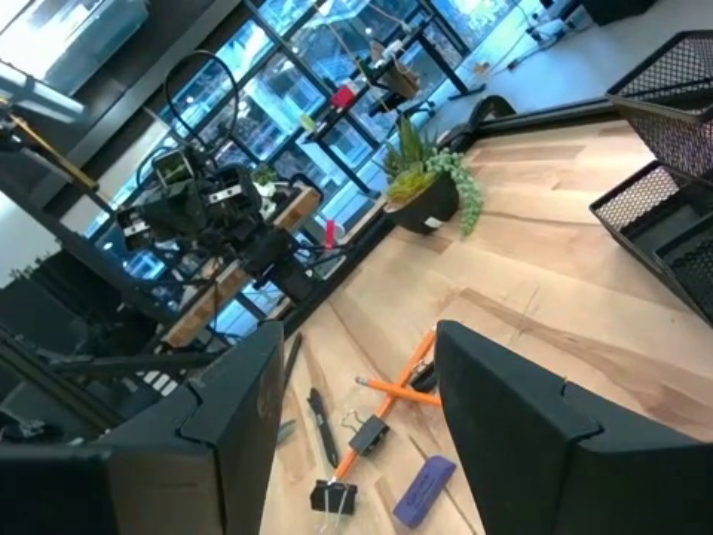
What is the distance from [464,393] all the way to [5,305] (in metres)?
3.12

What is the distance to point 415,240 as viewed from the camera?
671 millimetres

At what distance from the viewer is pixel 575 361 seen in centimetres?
31.8

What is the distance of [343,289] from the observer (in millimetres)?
735

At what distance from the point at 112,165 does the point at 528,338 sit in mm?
4354

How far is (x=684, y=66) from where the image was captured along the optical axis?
1.012ft

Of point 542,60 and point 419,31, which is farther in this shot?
point 419,31

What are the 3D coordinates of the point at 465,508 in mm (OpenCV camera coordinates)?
(65, 145, 295)

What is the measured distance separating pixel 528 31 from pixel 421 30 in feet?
2.72

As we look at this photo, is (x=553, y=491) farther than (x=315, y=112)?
No

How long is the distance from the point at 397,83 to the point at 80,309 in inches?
118.45

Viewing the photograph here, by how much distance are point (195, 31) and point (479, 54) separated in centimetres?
231.2

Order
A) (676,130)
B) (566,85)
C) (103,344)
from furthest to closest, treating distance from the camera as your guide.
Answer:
(566,85) > (103,344) > (676,130)

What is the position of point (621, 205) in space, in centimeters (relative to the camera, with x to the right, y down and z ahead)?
(19.6, -4.6, 37.1)

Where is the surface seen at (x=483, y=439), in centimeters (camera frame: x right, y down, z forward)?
(2.2, 3.0, 8.5)

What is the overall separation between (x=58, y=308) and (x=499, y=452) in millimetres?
2751

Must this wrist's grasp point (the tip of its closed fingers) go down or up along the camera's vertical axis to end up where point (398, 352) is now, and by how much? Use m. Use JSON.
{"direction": "down", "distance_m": 0.066}

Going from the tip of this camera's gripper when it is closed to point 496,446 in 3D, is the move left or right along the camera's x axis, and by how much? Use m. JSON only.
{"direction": "right", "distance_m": 0.020}

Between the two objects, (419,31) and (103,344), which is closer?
(103,344)

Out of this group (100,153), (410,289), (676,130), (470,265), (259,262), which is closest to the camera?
(676,130)

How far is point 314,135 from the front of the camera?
13.463 feet

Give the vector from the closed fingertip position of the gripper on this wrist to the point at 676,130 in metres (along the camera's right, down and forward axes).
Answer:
(0.183, -0.098, 0.183)

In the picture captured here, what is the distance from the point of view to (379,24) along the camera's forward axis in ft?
12.93

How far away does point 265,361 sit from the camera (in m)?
0.08

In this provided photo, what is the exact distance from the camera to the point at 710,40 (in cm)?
28.3

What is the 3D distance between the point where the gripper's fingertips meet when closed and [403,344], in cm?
38.6

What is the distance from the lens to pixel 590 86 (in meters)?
2.56
